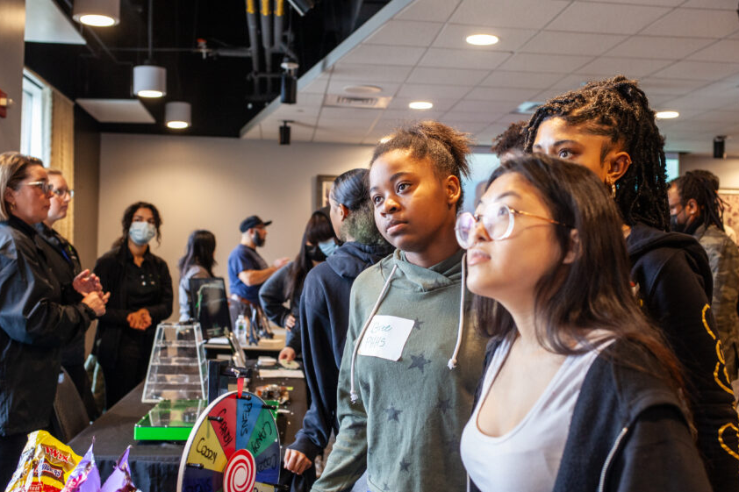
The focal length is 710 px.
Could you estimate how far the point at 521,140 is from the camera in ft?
5.23

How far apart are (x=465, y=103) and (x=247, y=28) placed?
3.52 metres

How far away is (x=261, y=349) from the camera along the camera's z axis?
14.5 ft

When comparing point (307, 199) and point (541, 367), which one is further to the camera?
point (307, 199)

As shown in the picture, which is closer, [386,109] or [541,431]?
[541,431]

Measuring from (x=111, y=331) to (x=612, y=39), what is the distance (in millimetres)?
3693

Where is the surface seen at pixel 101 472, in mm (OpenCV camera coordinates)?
(-807, 682, 2171)

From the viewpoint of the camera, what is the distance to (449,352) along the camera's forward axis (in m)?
1.29

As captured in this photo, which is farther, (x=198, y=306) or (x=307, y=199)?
(x=307, y=199)

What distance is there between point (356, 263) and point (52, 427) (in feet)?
4.90

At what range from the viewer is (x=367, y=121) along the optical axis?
801 centimetres

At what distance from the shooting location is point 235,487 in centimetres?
125

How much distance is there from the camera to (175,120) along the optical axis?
306 inches

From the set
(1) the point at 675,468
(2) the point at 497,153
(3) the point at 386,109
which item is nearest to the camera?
(1) the point at 675,468

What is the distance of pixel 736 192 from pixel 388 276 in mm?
10012

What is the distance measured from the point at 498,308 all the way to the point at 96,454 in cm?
163

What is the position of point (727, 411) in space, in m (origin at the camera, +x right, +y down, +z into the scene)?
(0.48, 0.22, 0.95)

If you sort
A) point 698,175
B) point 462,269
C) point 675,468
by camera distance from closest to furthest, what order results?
1. point 675,468
2. point 462,269
3. point 698,175

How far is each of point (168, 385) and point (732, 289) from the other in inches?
100

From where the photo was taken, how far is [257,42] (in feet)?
23.4

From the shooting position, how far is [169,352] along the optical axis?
3.12m

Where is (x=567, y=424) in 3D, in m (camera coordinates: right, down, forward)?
(0.22, 0.20, 0.79)

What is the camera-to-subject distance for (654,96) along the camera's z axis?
20.6 feet
